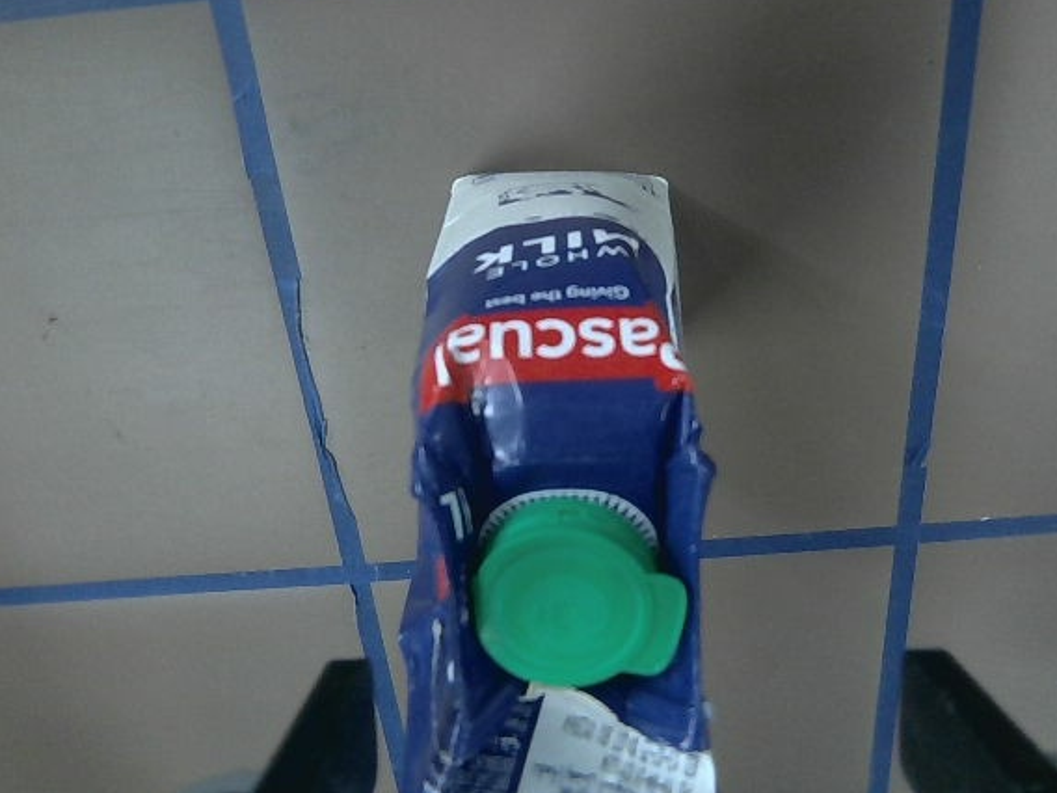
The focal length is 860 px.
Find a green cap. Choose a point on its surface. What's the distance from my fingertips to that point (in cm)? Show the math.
Where the fingertips would meet: at (633, 678), depth ~ 16.0 cm
Green cap: at (574, 607), depth ~ 14.0 cm
Forward = object depth - fingertip depth = 14.0 - 16.0 = -2.0 cm
Right of the fingertips ~ -1.1 cm
Down from the fingertips ~ -1.9 cm
Straight-line distance = sqrt(forward**2 + right**2 + down**2) = sqrt((-2.0)**2 + (-1.1)**2 + (-1.9)**2) = 3.0 cm
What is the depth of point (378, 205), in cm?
30.6
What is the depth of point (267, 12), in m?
0.28
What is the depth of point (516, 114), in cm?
29.2
